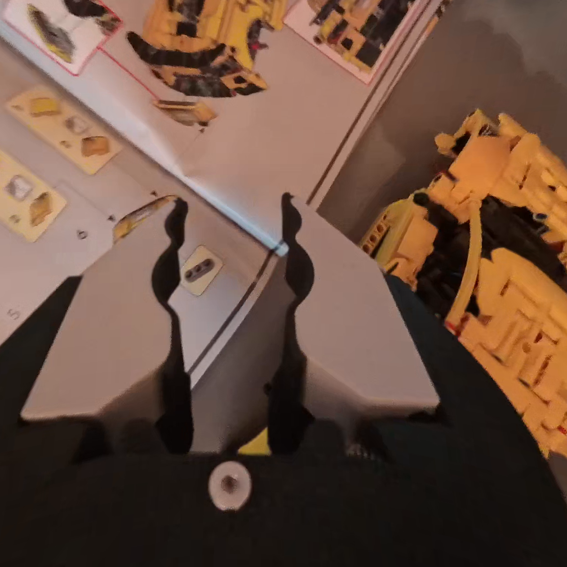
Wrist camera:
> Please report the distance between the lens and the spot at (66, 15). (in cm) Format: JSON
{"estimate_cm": 14.4}
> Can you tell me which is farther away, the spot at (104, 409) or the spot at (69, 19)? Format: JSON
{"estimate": "spot at (69, 19)"}
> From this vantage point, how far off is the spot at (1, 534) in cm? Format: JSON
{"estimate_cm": 4.6}
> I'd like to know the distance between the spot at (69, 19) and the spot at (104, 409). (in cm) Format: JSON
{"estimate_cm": 18.3}
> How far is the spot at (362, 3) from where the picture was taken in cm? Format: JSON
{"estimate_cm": 23.4}
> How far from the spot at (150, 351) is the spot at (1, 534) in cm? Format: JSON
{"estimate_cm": 3.3}
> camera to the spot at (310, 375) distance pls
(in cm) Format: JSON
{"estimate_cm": 7.4}
